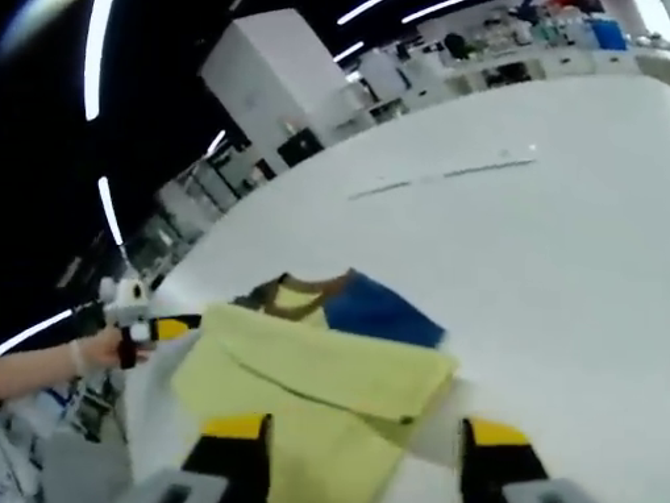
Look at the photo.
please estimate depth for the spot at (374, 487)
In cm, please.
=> 9.8
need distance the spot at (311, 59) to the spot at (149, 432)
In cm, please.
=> 347.5
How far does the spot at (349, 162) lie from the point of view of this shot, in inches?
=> 25.6
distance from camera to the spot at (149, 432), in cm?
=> 27.5
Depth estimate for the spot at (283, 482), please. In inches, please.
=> 4.7
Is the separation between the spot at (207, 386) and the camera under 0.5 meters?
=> yes
